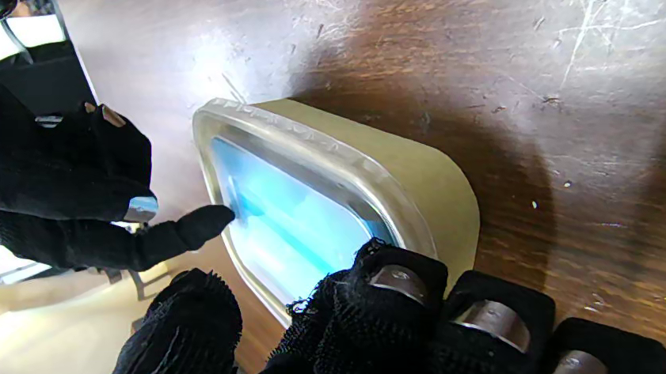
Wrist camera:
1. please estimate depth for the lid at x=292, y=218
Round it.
0.22 meters.
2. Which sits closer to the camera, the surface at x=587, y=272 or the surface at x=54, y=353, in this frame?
The surface at x=587, y=272.
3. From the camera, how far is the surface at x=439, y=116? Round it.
0.16 meters.
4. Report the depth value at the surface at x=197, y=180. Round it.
0.43 meters.
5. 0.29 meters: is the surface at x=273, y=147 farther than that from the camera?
No.
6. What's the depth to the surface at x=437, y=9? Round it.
0.14 meters.
